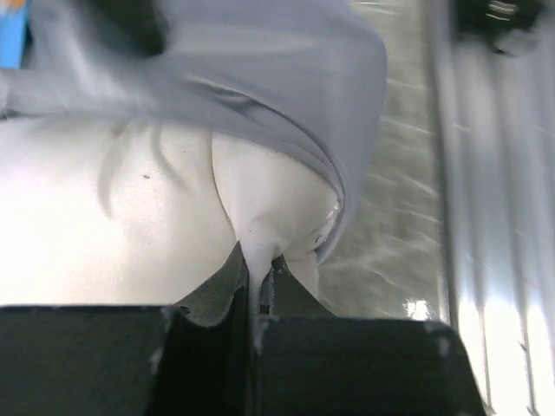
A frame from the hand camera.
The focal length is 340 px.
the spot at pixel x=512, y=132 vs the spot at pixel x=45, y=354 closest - the spot at pixel x=45, y=354
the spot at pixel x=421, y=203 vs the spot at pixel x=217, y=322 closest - the spot at pixel x=217, y=322
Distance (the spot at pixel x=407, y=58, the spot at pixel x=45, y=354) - 339 mm
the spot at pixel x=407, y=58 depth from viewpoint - 302 mm
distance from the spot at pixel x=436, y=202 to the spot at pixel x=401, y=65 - 127 mm
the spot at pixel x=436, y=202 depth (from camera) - 279 mm
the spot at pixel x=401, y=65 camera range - 302 mm
